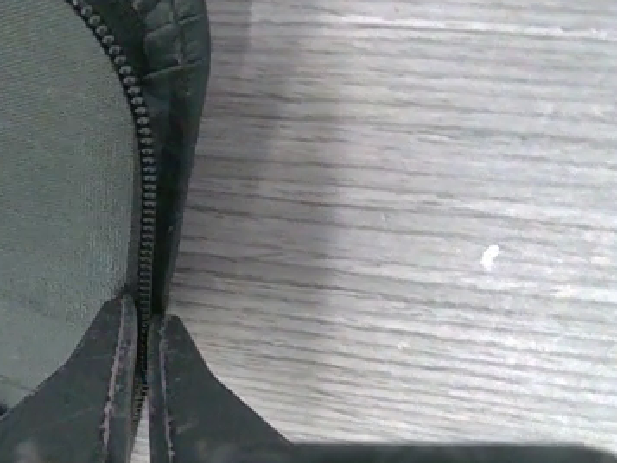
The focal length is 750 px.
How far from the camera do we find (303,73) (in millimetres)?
141

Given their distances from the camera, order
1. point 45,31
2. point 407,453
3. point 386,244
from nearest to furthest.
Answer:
1. point 407,453
2. point 45,31
3. point 386,244

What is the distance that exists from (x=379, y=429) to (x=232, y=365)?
1.28 inches

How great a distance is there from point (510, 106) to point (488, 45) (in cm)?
1.1

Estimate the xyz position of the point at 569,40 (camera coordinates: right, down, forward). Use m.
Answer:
(0.043, -0.032, 0.137)

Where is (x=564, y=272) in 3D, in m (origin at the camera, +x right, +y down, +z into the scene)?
(0.045, 0.007, 0.147)

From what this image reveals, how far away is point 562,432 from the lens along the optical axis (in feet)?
0.511

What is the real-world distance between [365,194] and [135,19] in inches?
2.10

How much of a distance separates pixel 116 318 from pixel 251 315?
3.3 centimetres

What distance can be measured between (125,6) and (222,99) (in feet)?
0.085

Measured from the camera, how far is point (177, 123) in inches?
5.31

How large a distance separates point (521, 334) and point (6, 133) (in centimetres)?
10.5

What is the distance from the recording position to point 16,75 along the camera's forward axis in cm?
13.0

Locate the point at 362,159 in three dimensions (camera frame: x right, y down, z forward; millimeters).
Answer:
(9, -13, 144)

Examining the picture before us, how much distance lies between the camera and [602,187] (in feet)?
0.469

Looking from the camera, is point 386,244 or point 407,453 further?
point 386,244

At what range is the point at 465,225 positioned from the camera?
0.480 feet

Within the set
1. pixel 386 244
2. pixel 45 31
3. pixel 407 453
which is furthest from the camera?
pixel 386 244

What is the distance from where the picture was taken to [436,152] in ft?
0.469

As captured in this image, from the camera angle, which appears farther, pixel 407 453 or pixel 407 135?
pixel 407 135

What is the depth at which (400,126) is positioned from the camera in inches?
5.60

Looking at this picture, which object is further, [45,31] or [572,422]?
[572,422]

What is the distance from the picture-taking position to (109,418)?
0.086m
